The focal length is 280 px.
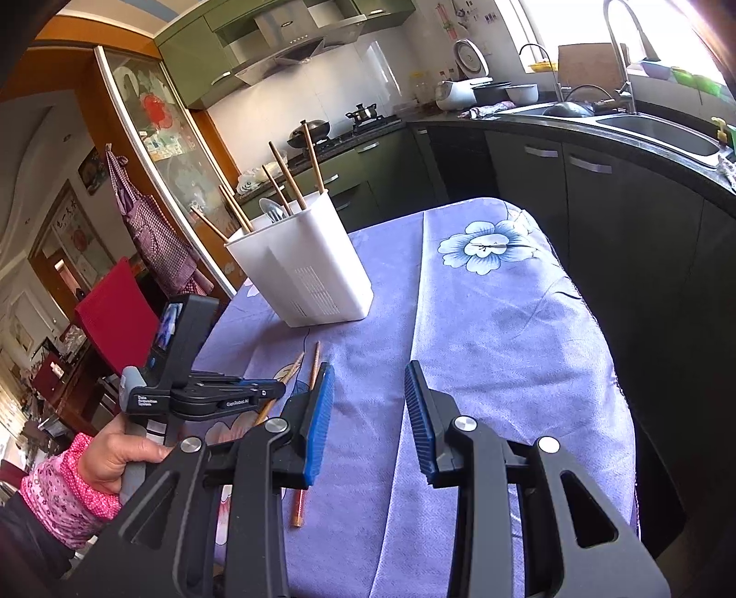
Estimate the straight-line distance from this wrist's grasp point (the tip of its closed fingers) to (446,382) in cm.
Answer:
14.0

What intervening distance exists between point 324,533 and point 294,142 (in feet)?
6.708

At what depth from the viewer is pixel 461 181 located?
1286mm

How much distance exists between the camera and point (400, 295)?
1.197 ft

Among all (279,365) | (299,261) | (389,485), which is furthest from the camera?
(279,365)

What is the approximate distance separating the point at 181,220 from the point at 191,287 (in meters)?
0.399

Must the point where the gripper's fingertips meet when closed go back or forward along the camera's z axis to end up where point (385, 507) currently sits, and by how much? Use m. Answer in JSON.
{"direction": "forward", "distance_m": 0.049}

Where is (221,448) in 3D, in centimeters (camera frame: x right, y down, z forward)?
(-4.4, 4.4, 7.0)

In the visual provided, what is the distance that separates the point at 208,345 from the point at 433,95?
234.2cm

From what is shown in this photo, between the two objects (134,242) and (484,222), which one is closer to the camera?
(484,222)

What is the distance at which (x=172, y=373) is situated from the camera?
0.584 ft

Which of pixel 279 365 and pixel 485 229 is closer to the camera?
pixel 279 365

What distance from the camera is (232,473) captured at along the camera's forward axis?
6.4 cm

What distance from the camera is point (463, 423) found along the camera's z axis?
3.03 inches

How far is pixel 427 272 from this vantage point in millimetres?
379

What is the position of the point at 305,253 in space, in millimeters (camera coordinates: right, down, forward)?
(-66, -55, 300)

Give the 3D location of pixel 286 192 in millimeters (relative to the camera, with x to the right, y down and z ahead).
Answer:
(-498, -700, 1642)

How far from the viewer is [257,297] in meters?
0.547

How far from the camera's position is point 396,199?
1822mm

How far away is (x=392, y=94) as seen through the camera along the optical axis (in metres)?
1.844

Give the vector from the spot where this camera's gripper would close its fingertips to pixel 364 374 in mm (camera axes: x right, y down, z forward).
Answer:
(-3, 38, 162)

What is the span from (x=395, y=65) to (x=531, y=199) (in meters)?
1.877

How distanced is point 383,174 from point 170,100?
1589 millimetres

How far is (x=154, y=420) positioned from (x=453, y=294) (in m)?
0.333

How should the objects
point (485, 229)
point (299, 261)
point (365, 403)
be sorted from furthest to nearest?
point (485, 229)
point (299, 261)
point (365, 403)

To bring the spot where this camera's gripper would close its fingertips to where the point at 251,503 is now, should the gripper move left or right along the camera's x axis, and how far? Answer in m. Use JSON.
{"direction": "left", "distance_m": 0.027}

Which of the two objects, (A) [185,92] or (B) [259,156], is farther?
(B) [259,156]
